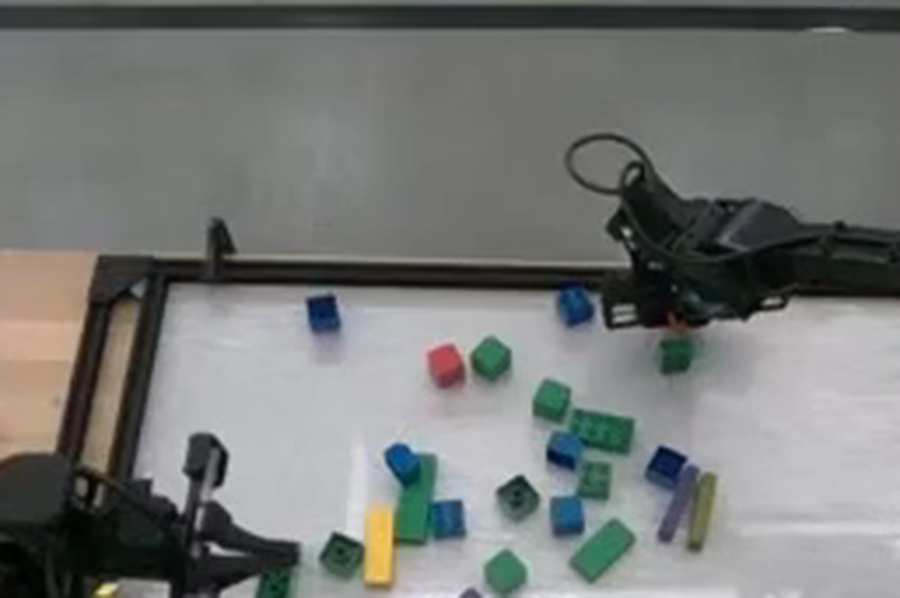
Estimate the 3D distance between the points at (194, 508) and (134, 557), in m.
0.084
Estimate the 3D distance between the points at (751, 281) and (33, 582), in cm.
63.7
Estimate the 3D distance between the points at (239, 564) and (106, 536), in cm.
10.3
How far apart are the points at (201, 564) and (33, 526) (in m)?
0.124
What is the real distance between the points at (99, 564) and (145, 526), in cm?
7.4
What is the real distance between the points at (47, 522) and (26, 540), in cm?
2.7
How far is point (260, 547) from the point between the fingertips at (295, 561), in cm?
3.0
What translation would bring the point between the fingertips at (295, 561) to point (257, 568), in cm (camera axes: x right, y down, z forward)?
-2.8, 0.4, -1.2
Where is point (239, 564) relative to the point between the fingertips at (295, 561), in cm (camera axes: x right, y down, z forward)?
-4.1, 0.1, -1.4
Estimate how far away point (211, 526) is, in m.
0.867
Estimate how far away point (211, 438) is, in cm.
88.2
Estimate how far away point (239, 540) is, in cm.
87.8
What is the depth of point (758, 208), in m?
0.913
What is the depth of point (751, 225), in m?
0.901
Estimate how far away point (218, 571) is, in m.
0.866
